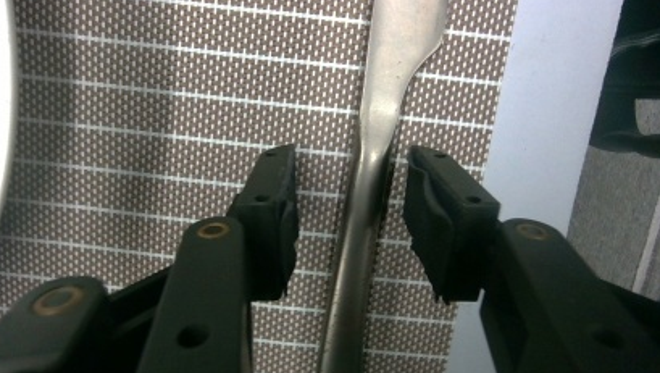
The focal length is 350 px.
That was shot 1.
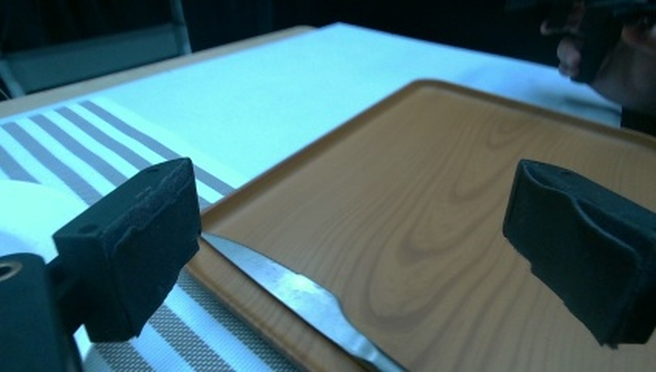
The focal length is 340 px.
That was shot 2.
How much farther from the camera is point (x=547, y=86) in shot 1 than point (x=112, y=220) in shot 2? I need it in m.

0.046 m

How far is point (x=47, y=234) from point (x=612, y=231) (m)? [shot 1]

about 1.119 m

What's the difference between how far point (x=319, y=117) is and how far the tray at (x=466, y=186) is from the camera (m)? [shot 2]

about 0.095 m

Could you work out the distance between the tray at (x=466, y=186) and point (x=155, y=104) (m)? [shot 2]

about 0.331 m

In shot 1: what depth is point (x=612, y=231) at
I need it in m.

about 0.882 m

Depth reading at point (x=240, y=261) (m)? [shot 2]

about 0.201 m

